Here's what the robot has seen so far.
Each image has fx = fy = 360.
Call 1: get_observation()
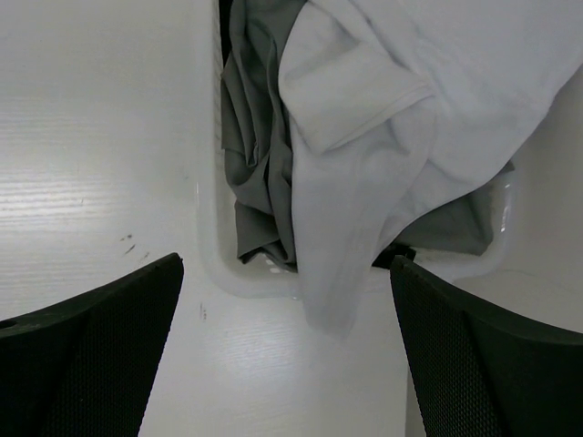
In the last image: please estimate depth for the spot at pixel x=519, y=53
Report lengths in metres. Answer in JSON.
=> {"estimate_m": 0.255}
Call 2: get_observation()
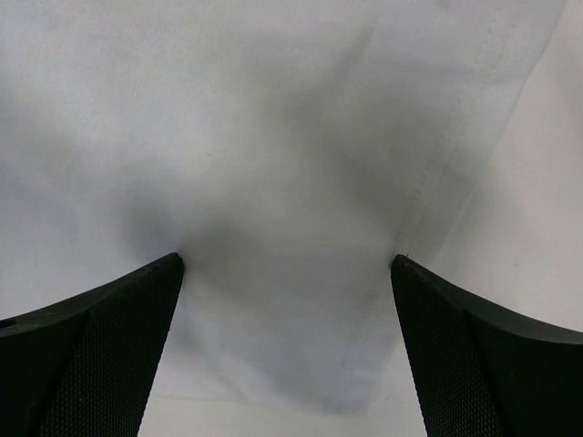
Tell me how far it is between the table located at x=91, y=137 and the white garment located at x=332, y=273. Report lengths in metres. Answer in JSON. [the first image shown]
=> {"estimate_m": 0.229}
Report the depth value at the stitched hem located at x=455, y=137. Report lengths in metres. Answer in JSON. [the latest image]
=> {"estimate_m": 0.132}
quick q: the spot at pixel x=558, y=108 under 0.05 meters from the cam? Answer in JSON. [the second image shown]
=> {"estimate": false}
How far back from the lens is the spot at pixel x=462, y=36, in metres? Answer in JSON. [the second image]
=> {"estimate_m": 0.117}
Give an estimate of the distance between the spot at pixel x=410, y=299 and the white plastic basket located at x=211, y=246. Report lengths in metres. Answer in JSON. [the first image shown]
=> {"estimate_m": 0.148}
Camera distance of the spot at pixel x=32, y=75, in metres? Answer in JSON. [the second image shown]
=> {"estimate_m": 0.117}
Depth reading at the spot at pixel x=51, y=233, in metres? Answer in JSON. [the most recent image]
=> {"estimate_m": 0.142}
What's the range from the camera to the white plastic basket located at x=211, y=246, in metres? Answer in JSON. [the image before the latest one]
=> {"estimate_m": 0.234}
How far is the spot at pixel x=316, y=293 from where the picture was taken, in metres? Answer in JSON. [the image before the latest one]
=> {"estimate_m": 0.249}
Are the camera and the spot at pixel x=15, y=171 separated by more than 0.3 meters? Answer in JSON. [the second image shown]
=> {"estimate": false}
